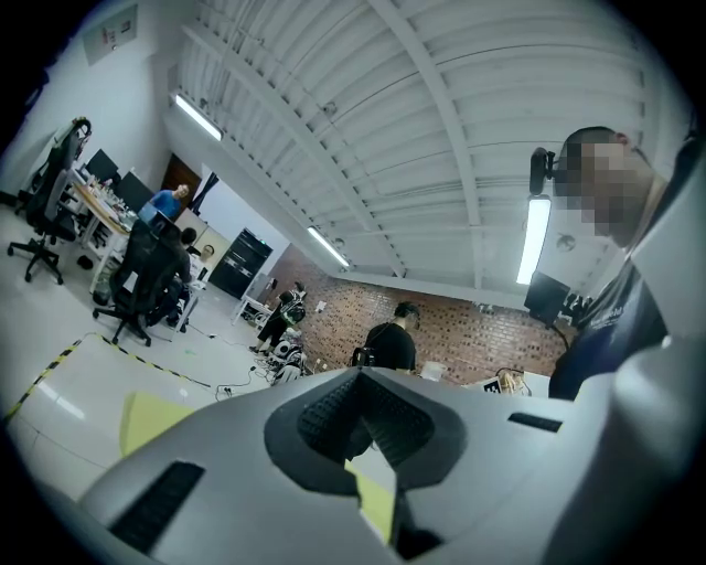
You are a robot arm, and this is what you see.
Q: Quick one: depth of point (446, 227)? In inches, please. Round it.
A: about 74 inches
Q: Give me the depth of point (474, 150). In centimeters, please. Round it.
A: about 107 centimeters
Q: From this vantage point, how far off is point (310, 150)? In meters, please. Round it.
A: about 1.68 meters
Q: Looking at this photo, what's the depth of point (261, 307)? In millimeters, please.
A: about 3986 millimeters
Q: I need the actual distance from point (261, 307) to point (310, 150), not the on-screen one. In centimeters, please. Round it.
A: about 374 centimeters
